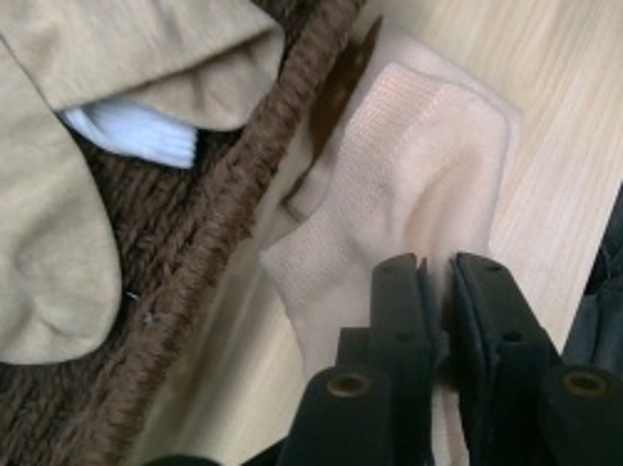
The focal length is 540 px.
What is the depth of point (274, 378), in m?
0.231
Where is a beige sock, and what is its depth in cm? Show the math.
Pixel: (152, 35)
Edges: (11, 48), (281, 48)
Size in pixels = 281 − 11 = 270 px
True size ≈ 9.6 cm
Depth = focal length × true size / size in pixels = 540 × 9.6 / 270 = 19.2 cm
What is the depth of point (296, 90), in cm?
12.6
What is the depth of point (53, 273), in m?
0.200
